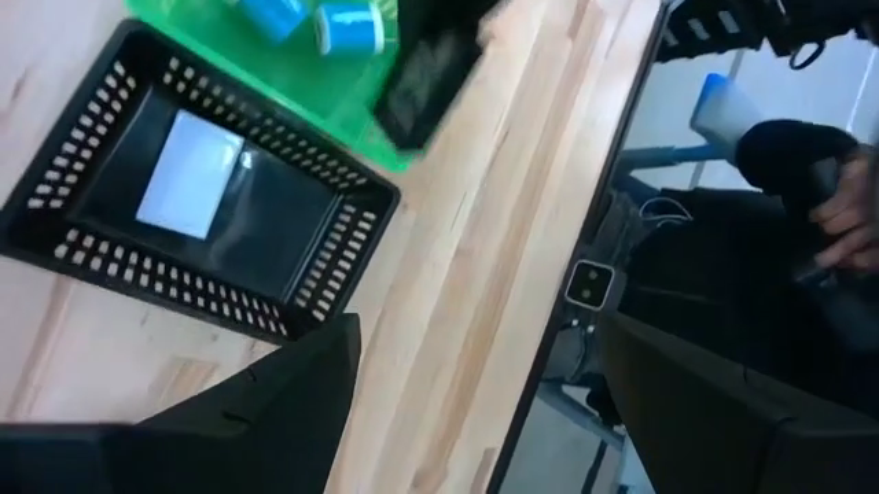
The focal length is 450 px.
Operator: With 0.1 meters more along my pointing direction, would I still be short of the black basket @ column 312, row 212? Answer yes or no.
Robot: Yes.
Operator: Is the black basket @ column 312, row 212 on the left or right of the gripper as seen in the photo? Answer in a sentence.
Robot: To line up with the black basket @ column 312, row 212, the gripper must shift left.
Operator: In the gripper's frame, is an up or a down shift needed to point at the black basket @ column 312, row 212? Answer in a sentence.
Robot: For pointing at the black basket @ column 312, row 212, the required vertical shift in the end effector's frame is down.
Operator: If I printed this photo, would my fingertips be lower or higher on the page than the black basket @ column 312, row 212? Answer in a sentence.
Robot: The fingertips are lower in the photo.
